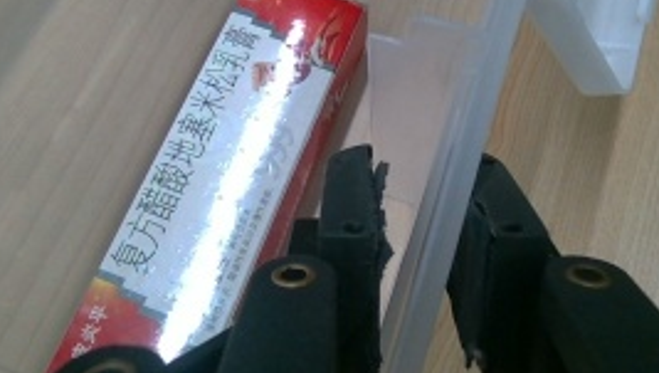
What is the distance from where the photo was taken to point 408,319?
3.18 inches

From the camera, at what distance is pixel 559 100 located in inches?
7.34

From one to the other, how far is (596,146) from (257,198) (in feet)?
0.383

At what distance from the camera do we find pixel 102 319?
0.486 ft

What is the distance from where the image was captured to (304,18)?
17.1cm

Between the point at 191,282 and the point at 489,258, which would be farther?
the point at 191,282

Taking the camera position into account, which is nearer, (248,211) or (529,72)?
(248,211)

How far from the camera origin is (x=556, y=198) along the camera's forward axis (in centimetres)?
17.6

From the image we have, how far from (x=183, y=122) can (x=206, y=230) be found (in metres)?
0.034

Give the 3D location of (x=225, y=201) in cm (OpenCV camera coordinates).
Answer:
(-2.9, 0.4, 15.4)

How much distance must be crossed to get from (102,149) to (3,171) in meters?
0.034

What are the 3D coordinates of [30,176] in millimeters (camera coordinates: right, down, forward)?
(-103, -4, 189)

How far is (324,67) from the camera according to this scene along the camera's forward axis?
0.544ft

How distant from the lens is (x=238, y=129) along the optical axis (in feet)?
0.526

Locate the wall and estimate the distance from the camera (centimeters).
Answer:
[455,171], 8.5 centimeters

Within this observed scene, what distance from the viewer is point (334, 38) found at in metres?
0.169

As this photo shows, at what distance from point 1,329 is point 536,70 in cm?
20.0
